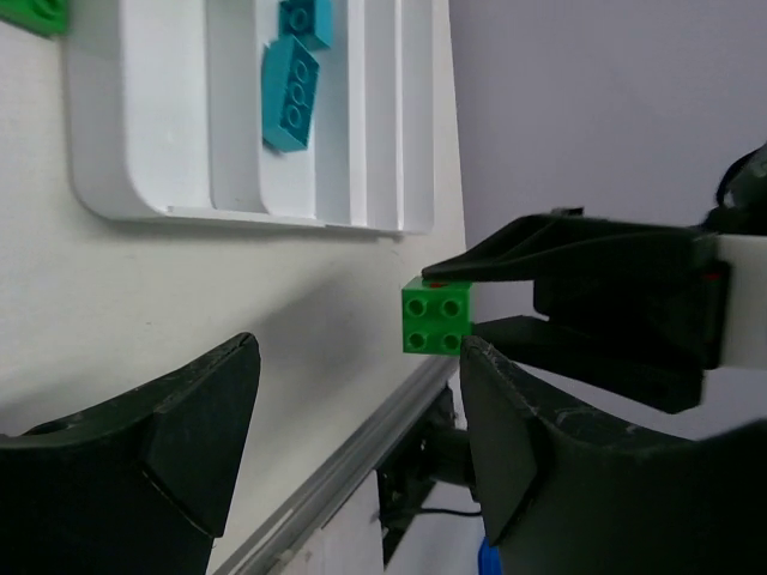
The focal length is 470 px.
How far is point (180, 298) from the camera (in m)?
0.26
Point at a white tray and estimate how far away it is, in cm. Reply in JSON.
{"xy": [163, 72], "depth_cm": 24.0}
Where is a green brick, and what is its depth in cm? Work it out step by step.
Position in the image: (435, 306)
Edges: (436, 282), (436, 353)
Size in pixels = 353 - 282 = 71 px
True size ≈ 3.4 cm
Distance = focal length * true size / size in pixels = 470 * 3.4 / 71 = 22.5 cm
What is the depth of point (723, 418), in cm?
64.5
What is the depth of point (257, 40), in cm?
24.9
